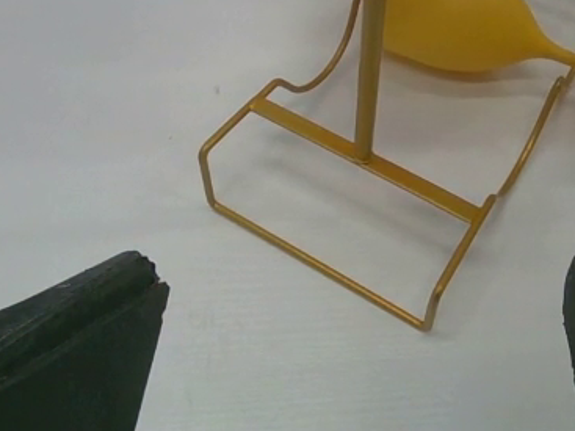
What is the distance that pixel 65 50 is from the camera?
1.677ft

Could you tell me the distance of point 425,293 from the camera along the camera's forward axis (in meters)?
0.38

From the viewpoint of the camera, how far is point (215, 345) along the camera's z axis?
0.38 m

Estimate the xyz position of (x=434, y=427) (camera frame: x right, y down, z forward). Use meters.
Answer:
(0.075, 0.107, 0.340)

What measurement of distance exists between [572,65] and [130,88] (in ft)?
0.99

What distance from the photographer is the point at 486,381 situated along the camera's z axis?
35.0 cm

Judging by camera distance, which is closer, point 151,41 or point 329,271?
point 329,271

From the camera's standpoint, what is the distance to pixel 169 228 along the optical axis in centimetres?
42.0

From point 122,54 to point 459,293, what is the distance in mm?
297

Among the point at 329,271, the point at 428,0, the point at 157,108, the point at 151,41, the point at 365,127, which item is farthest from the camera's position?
the point at 151,41

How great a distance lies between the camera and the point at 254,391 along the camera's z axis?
0.36m

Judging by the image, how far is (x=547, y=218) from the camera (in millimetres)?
399

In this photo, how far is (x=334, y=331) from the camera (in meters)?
0.37

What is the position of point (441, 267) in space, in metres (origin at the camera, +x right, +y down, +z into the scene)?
(0.090, 0.030, 0.388)

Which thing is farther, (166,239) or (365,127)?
(166,239)

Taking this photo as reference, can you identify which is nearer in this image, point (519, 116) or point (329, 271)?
point (329, 271)

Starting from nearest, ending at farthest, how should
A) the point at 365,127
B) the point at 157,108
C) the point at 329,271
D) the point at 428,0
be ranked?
the point at 365,127, the point at 329,271, the point at 428,0, the point at 157,108

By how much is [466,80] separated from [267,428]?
0.27m

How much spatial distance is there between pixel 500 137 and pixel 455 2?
92 millimetres

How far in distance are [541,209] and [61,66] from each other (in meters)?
0.35

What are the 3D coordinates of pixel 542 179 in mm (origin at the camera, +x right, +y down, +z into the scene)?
(162, -23, 415)

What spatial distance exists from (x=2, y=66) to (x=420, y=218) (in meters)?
0.32

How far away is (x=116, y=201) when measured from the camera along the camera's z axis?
1.424ft
